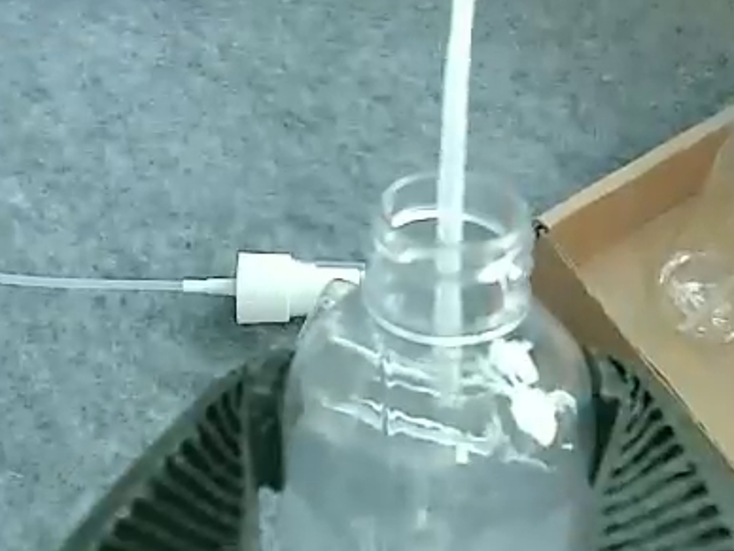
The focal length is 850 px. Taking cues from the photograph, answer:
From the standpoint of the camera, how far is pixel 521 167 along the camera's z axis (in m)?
0.33

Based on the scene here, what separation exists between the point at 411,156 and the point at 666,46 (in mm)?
134

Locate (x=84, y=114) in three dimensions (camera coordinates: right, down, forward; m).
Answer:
(-0.106, -0.061, 0.334)

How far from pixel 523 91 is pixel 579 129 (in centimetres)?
2.9

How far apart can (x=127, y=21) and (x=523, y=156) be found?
0.567 feet

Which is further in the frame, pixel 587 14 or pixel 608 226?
pixel 587 14

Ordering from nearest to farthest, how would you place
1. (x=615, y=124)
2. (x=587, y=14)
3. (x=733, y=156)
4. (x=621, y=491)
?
(x=621, y=491) < (x=733, y=156) < (x=615, y=124) < (x=587, y=14)

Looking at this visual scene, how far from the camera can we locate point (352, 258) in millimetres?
302

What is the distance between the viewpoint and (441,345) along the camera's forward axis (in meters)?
0.12

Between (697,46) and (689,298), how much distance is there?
136 mm

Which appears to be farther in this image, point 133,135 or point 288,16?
point 288,16

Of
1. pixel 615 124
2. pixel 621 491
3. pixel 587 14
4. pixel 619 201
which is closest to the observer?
pixel 621 491

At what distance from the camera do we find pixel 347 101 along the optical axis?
34.1cm

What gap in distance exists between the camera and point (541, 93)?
1.136 ft

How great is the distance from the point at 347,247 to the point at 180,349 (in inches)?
2.56

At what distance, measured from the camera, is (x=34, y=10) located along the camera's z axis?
1.187ft

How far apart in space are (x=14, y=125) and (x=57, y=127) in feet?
0.05

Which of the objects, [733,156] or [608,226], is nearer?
[733,156]

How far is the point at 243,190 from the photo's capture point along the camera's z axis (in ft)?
1.04

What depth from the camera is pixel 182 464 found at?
0.10 m

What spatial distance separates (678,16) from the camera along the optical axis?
37.4cm

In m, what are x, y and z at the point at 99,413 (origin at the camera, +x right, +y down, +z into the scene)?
(-0.080, 0.041, 0.273)

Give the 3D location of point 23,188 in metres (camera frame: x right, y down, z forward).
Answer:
(-0.120, -0.031, 0.315)
